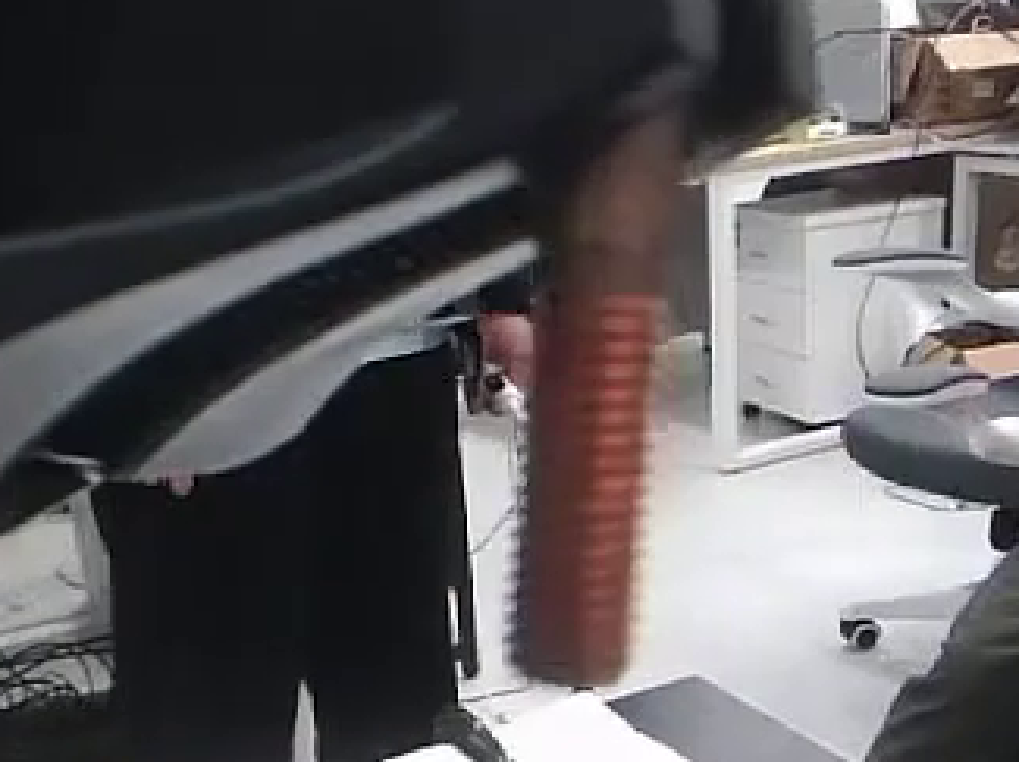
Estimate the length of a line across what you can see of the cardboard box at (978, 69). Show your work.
Real size ≈ 18.7 cm
Edges: (977, 32), (981, 119)
Apparent size = √((981 − 977)² + (119 − 32)²) = 87 px
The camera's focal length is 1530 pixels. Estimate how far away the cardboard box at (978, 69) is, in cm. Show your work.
Depth = focal length × real size ÷ apparent size = 1530 × 18.7 ÷ 87 = 328.9 cm
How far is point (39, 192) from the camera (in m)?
0.107
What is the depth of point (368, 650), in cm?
143.4
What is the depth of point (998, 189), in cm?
320.8
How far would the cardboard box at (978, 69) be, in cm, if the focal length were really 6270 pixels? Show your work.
Depth = focal length × real size ÷ apparent size = 6270 × 18.7 ÷ 87 = 1347.7 cm
